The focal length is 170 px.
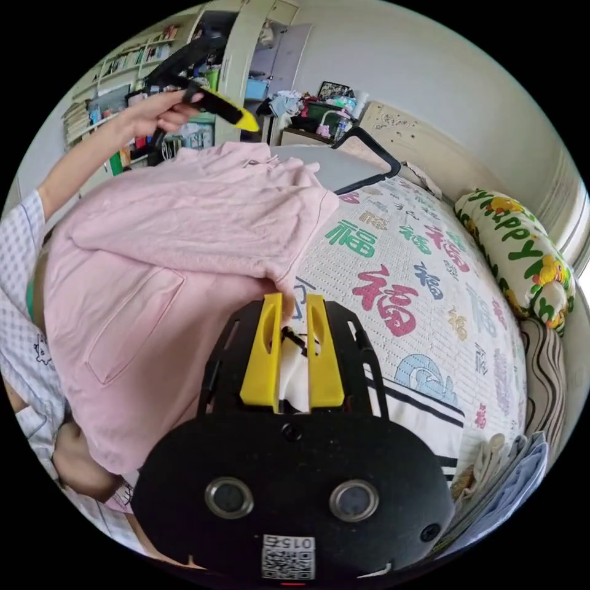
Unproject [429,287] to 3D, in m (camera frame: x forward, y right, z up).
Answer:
(0.283, 0.266, 0.017)

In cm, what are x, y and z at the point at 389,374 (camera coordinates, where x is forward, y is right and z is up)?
(17.7, 11.3, -9.4)

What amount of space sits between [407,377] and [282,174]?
19.11 inches

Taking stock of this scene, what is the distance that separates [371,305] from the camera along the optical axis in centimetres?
22.9

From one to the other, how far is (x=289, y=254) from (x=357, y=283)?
0.362 ft

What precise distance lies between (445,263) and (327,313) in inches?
19.14

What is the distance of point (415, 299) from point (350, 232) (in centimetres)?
18.2

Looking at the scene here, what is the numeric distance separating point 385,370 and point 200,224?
319mm

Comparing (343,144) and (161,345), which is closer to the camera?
(161,345)

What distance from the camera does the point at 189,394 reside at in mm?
124

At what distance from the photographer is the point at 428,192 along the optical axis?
3.205ft

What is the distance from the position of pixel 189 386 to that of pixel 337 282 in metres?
0.220

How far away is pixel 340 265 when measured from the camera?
0.265m

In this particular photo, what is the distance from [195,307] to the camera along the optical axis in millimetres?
171

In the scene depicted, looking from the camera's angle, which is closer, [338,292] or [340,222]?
[338,292]

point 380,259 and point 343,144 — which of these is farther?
point 343,144

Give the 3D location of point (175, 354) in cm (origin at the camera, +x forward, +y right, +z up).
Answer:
(14.1, -12.0, -5.7)

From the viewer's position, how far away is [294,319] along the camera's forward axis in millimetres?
191

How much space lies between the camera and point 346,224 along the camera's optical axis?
1.119ft

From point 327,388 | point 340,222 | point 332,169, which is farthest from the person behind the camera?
point 332,169

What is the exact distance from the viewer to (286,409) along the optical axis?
12.7 centimetres

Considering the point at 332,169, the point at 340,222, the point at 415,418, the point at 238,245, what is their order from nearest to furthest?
the point at 415,418, the point at 238,245, the point at 340,222, the point at 332,169

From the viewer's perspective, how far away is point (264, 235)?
0.237m
